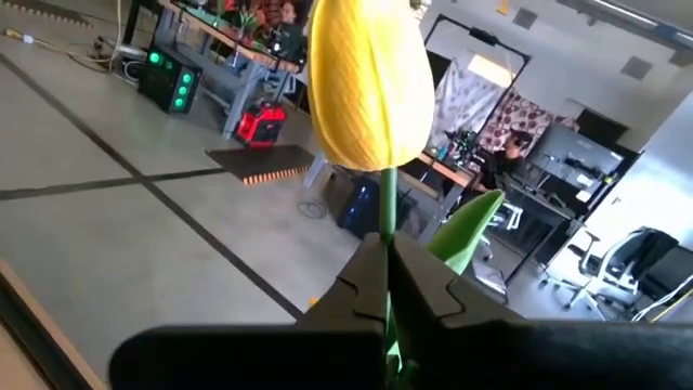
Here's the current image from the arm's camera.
[INFO] the point at x=226, y=270 camera depth: 1.8 m
[INFO] viewer distance to the point at x=255, y=186: 2.8 m
[INFO] camera depth of the point at x=224, y=53: 3.3 m
[INFO] distance camera to the point at x=36, y=116: 2.2 m
[INFO] the point at x=102, y=194 distance from lens: 1.9 m
[INFO] true distance the point at x=447, y=143 to the point at x=255, y=186: 1.6 m
[INFO] 3D distance between the point at x=226, y=270 and the point at x=563, y=68: 4.7 m
[INFO] viewer distance to the point at x=447, y=143: 2.9 m
